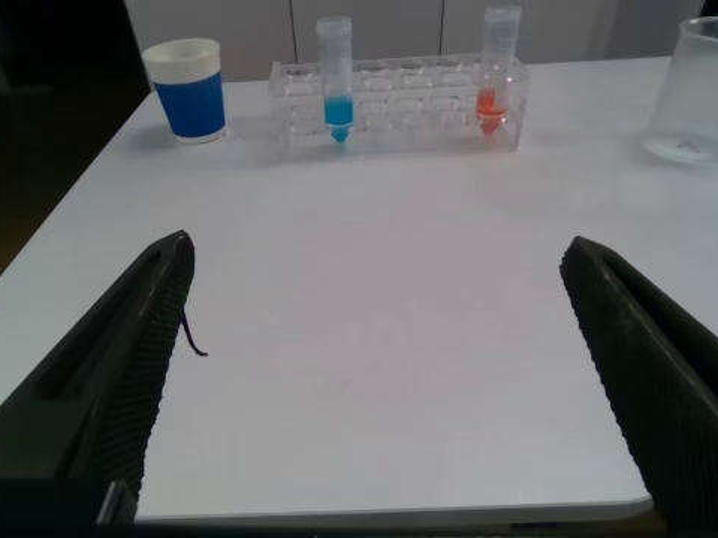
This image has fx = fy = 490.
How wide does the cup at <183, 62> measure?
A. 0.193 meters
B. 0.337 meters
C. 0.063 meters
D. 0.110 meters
C
